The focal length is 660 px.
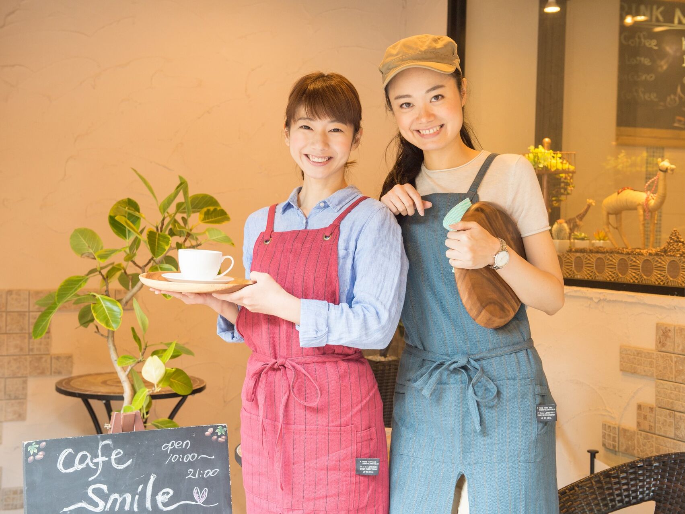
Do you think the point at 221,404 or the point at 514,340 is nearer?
the point at 514,340

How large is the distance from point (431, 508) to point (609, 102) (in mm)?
1859

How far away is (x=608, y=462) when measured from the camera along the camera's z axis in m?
2.33

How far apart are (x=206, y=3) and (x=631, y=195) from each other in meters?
2.16

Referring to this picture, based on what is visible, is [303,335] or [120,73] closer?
[303,335]

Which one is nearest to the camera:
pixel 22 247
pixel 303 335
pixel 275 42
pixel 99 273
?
pixel 303 335

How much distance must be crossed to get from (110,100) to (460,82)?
2124 millimetres

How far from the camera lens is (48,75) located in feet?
9.61

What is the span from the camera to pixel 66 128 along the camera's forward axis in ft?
9.71

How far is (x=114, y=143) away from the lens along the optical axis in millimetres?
3048

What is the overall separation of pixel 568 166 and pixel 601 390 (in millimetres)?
915

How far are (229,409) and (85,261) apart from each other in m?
1.01

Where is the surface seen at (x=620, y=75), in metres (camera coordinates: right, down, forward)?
(1.03, -0.67, 2.46)

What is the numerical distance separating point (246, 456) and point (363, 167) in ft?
8.32

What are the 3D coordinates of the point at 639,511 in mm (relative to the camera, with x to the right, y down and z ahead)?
(1013, 868, 2278)

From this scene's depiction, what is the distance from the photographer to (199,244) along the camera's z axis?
207 cm

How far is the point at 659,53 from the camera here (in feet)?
7.48

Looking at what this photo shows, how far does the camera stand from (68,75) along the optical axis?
9.74 ft

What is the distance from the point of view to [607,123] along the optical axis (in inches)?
99.3

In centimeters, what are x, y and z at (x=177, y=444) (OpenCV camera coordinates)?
(-34, 38, 136)

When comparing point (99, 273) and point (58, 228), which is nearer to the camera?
point (99, 273)

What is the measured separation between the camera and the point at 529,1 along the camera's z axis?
9.93ft

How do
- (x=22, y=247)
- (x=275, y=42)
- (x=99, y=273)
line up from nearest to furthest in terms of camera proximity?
(x=99, y=273)
(x=22, y=247)
(x=275, y=42)
